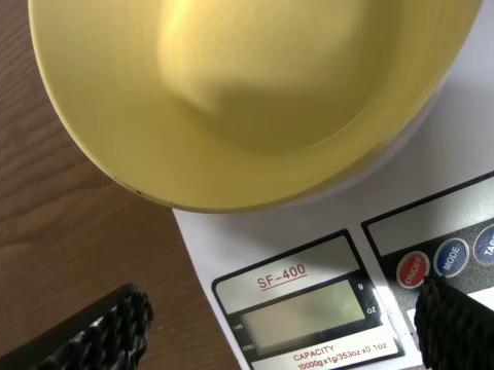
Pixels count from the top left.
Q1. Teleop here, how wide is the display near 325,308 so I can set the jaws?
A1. ~18 mm

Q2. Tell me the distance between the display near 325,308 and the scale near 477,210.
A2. ~70 mm

